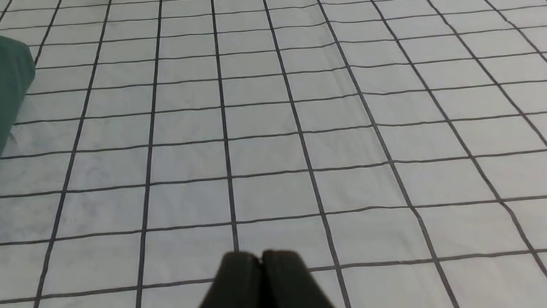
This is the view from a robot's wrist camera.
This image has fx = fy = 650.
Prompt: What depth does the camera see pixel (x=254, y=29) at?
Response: 54.1 centimeters

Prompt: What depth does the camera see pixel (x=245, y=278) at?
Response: 10.2 centimeters

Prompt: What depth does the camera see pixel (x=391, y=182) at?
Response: 37.2 centimeters

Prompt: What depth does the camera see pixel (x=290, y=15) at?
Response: 56.5 centimeters

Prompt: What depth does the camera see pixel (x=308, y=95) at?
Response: 45.4 centimeters

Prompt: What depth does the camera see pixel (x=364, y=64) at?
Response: 48.8 centimeters

